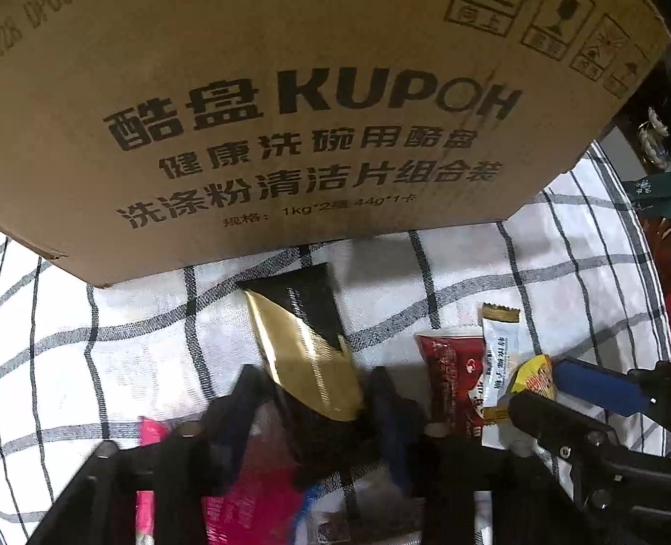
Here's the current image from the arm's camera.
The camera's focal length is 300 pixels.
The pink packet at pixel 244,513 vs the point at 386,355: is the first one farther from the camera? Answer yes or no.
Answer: no
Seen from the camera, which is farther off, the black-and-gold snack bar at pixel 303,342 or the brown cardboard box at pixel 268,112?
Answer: black-and-gold snack bar
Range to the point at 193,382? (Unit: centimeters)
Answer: 11.6
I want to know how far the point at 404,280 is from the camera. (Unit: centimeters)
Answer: 14.2
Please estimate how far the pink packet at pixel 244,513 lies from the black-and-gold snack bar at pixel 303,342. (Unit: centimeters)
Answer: 7.1
